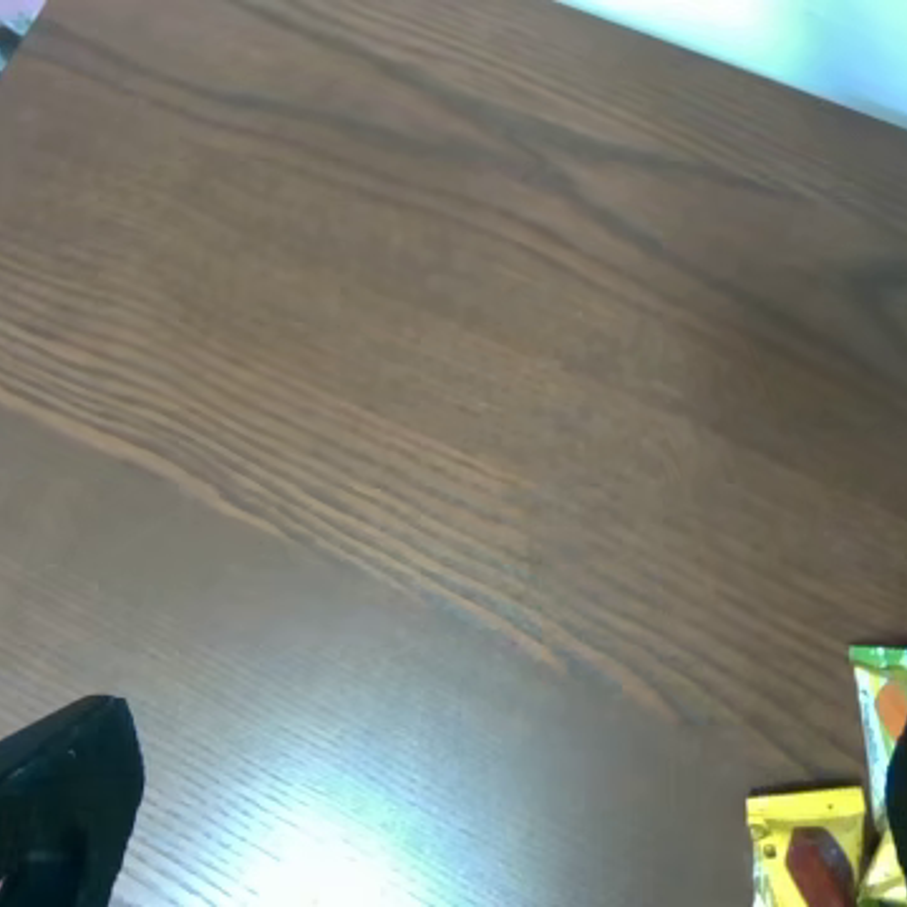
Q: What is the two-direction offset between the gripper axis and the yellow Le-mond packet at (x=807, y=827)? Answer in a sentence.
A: To point right at the yellow Le-mond packet at (x=807, y=827), I need to shift 0.140 m to the right and 0.250 m down.
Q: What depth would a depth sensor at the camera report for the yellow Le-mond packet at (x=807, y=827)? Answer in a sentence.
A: The scene depth at the yellow Le-mond packet at (x=807, y=827) is 0.378 m.
